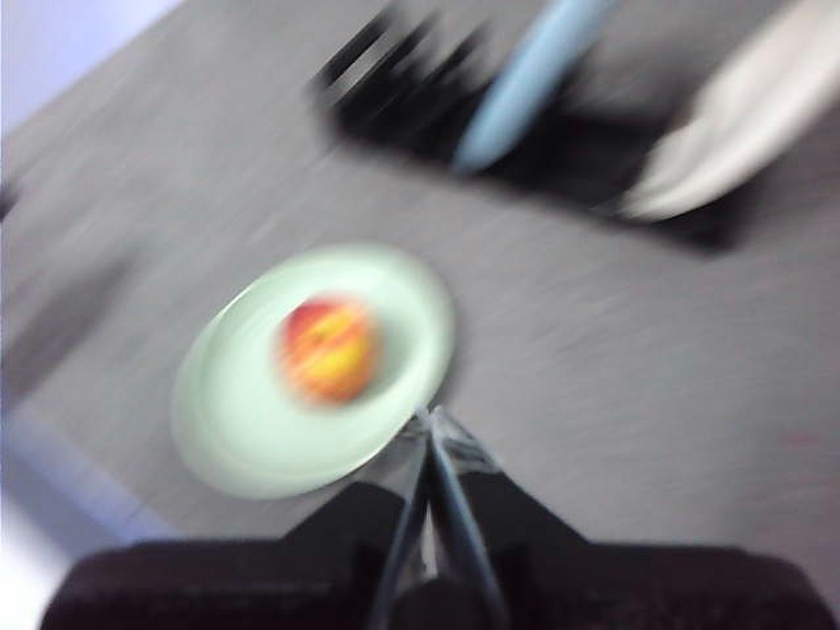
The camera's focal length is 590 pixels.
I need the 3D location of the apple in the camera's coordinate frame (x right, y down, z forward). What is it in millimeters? (-69, 19, 398)
